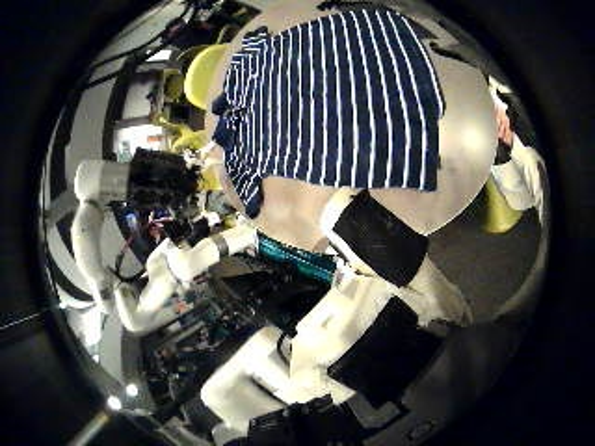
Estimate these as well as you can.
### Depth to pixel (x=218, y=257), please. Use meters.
It's 0.441 meters away.

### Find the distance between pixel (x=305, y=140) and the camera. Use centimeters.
The camera is 26.2 centimeters from pixel (x=305, y=140).

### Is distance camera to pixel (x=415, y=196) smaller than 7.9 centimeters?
no

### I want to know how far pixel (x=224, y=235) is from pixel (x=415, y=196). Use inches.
21.7 inches

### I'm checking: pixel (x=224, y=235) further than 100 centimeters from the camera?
no

